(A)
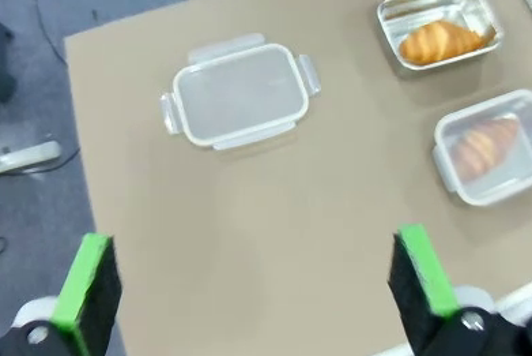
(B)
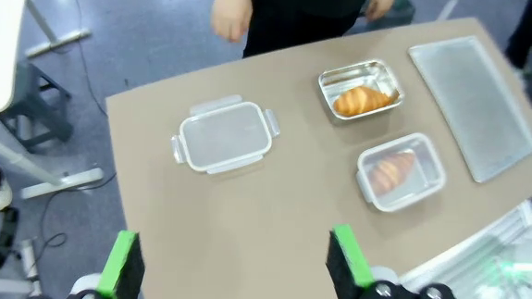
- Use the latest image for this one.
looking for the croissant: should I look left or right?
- right
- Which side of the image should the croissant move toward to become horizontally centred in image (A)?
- left
